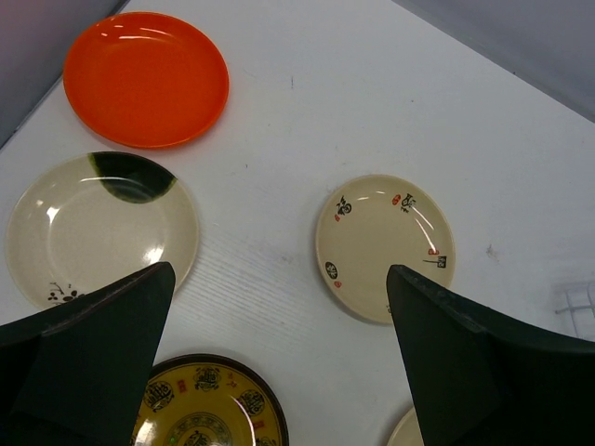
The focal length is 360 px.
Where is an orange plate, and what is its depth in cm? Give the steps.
Location: (145, 78)
Opposite edges: (63, 80), (229, 80)
Size in the image = 229 - 63 = 166 px
Physical size ~ 15.2 cm
Distance from the camera = focal length * physical size / size in the image = 360 * 15.2 / 166 = 33.0 cm
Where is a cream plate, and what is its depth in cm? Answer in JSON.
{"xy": [383, 243], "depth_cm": 37.4}
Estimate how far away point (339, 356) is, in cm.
33.7
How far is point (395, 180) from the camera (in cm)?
38.5
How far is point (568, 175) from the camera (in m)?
0.460
